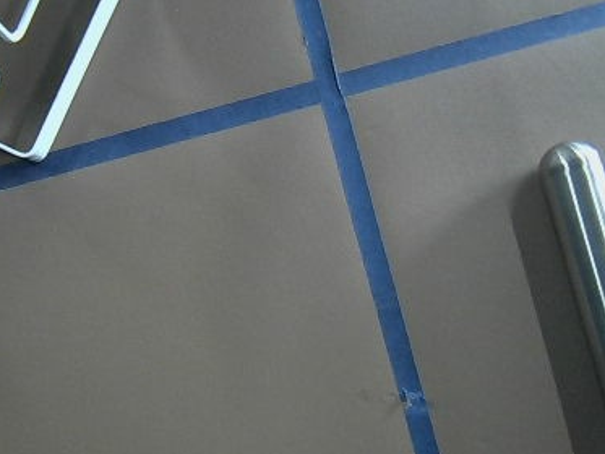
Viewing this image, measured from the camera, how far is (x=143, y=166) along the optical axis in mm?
313

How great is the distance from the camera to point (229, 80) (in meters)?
0.316

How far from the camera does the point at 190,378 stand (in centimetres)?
30.8

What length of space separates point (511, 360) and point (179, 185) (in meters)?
0.156

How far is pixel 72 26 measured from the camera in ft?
1.030

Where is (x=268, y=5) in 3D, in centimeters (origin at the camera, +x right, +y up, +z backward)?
(-1.4, 9.0, -31.8)

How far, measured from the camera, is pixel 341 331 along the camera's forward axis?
311mm

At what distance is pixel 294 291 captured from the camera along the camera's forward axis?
12.25 inches

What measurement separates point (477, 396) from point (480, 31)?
0.151m

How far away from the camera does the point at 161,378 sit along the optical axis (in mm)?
308

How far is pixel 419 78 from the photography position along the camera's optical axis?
1.041 ft

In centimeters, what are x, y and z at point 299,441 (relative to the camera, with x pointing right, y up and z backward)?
(-0.1, -8.9, -30.7)

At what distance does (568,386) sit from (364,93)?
0.148 m

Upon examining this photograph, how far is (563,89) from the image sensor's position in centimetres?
31.8

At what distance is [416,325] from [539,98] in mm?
107

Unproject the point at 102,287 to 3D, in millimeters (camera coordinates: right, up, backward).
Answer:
(-82, -25, -310)

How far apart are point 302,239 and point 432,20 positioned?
105mm

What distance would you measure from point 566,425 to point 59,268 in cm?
22.0
